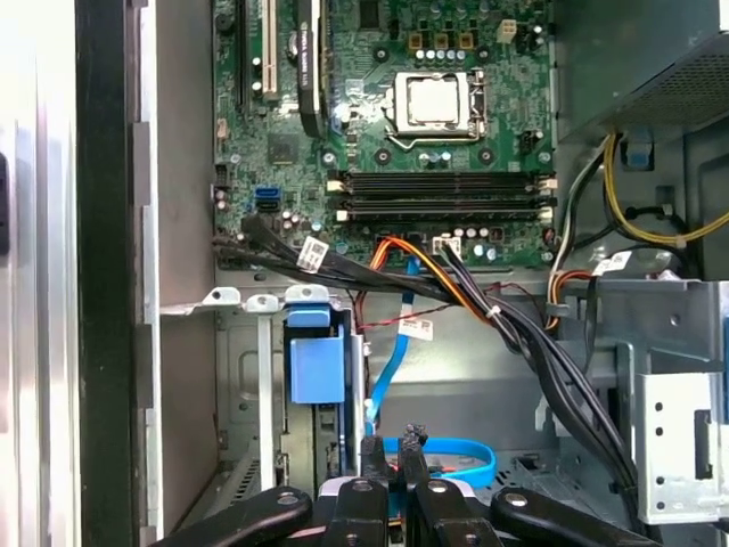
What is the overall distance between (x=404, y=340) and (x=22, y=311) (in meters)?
0.284

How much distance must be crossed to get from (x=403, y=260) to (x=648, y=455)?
0.582ft

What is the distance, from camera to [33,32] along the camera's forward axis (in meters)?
0.333

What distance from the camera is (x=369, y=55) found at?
32.4cm

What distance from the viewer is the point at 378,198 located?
1.036ft

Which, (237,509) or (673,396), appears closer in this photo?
(237,509)

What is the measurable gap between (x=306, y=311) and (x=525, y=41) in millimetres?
273

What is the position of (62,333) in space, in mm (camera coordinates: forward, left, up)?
(332, 224, -40)

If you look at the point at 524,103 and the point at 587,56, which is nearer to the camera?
the point at 587,56

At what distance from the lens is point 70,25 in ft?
1.093

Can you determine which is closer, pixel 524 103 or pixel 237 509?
pixel 237 509

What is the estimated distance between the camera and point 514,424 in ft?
1.124

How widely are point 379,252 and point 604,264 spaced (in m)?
0.134

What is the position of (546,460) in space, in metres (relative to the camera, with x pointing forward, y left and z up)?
(0.336, -0.137, -0.136)

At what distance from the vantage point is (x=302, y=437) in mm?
186

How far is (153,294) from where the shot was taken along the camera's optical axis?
169 millimetres

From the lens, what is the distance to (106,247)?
0.162 meters
